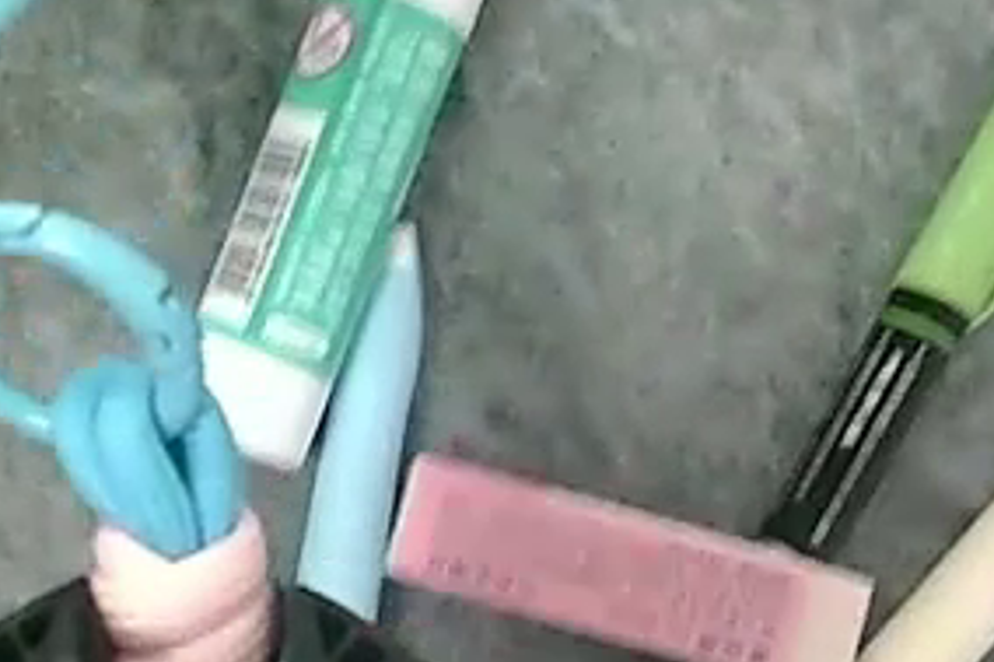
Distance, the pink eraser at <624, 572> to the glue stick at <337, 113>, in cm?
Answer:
about 6.8 centimeters
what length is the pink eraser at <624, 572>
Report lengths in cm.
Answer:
about 6.0 centimeters
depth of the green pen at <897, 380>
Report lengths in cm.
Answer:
about 21.5 centimeters
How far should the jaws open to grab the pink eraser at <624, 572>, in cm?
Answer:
about 1.7 centimeters
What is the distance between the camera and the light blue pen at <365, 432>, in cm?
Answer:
about 20.4 centimeters
